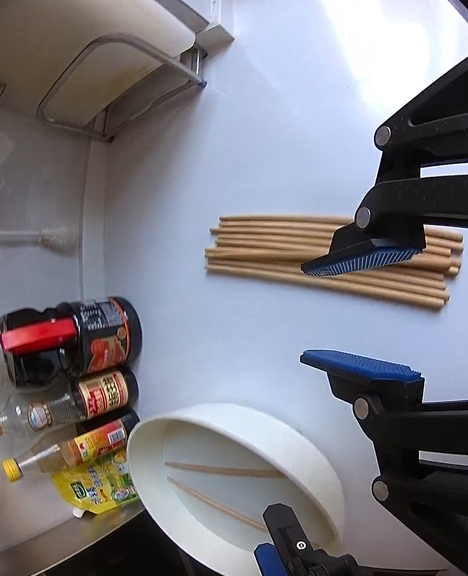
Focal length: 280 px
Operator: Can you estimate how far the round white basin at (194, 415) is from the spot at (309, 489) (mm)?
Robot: 121
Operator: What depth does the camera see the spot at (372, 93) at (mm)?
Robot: 195
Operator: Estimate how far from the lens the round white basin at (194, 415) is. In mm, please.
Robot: 228
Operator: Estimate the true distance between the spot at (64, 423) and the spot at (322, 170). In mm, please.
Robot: 433
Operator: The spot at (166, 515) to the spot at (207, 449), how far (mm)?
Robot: 160
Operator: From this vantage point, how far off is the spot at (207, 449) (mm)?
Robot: 287
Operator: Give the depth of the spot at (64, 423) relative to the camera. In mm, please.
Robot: 289
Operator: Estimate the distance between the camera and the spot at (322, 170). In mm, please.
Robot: 231
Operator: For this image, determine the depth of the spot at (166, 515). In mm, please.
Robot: 295
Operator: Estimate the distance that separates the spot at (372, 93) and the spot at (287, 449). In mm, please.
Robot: 344
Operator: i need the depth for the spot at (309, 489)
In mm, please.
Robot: 163
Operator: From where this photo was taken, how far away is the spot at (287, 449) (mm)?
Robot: 199
